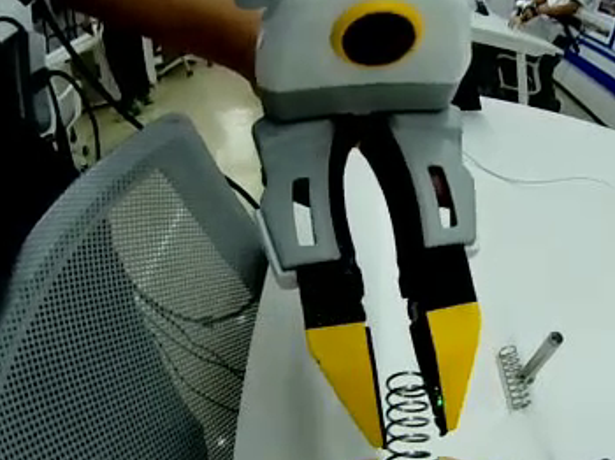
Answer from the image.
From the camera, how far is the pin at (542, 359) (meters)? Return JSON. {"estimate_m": 0.212}
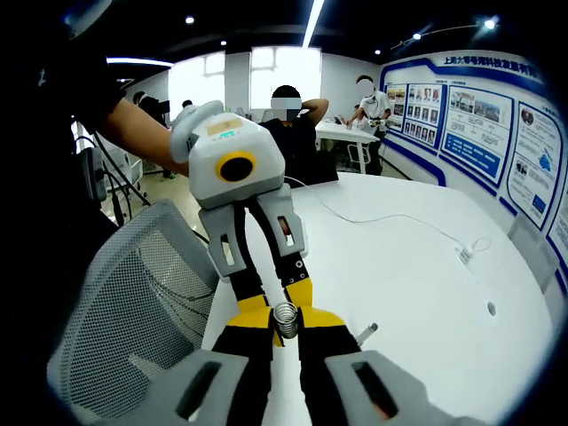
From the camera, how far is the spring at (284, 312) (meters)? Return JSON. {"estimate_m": 0.115}
